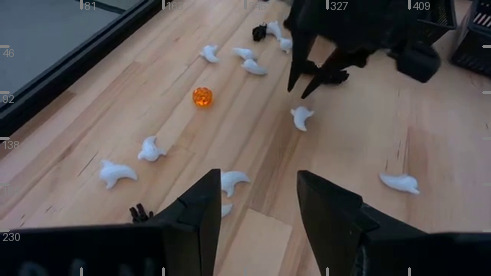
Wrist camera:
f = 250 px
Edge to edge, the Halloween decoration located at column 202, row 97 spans 2.2 cm.
